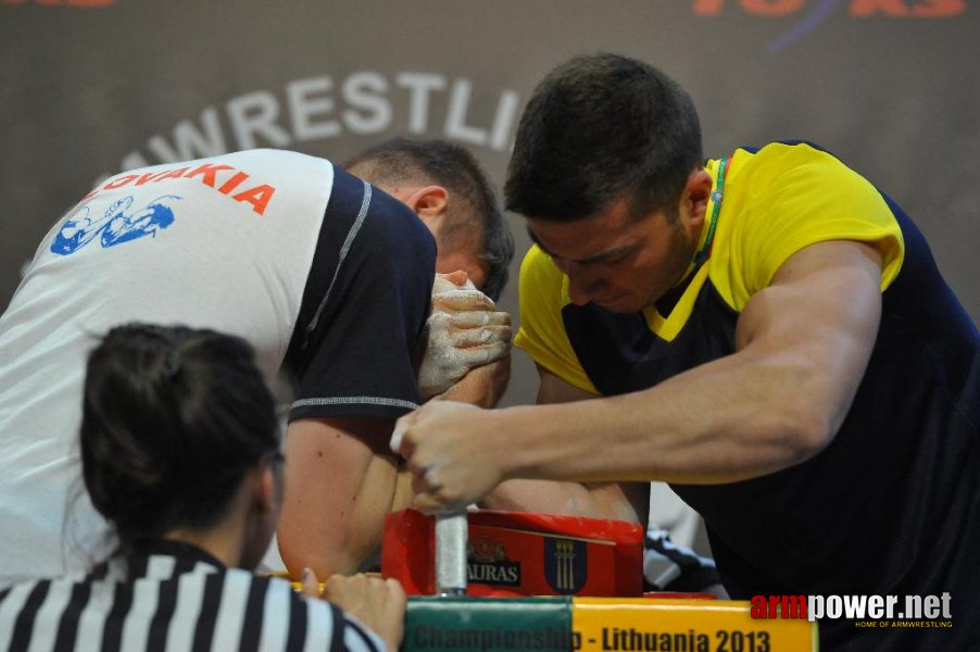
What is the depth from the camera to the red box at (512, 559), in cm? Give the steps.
Edge pixels: (381, 552), (642, 554)
Real size across the view: about 20.7 cm
Apparent size = sqrt((642 - 381)^2 + (554 - 552)^2) = 261 px
Focal length: about 4770 px
Depth = focal length * real size / apparent size = 4770 * 20.7 / 261 = 378.3 cm
